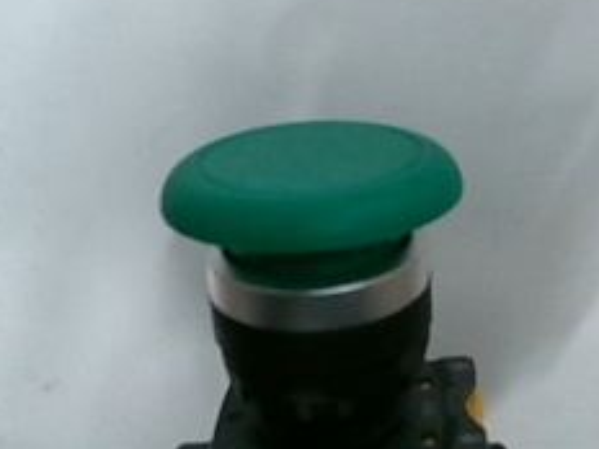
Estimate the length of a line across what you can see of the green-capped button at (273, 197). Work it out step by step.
True size ≈ 3.8 cm
Edge pixels: (161, 197), (458, 197)
Size in pixels = 458 - 161 = 297 px
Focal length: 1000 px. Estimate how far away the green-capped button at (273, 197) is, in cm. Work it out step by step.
Depth = focal length · true size / size in pixels = 1000 · 3.8 / 297 = 12.8 cm
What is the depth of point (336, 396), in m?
0.126
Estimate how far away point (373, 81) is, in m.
0.221
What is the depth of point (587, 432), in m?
0.248
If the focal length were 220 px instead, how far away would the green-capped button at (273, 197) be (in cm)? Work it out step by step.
Depth = focal length · true size / size in pixels = 220 · 3.8 / 297 = 2.8 cm
